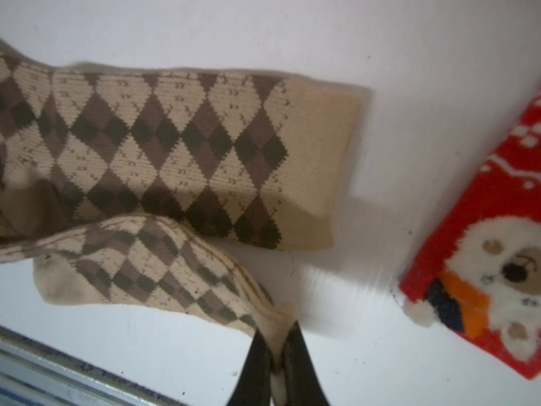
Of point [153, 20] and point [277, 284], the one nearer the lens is point [153, 20].
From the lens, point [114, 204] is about 127 millimetres away.
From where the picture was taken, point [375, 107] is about 98 millimetres away.
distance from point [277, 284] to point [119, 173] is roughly 104 millimetres
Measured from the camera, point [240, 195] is 116 millimetres away.
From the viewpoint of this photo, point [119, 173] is 121 millimetres away.
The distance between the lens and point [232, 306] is 132 millimetres.
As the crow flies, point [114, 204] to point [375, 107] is 142 millimetres.
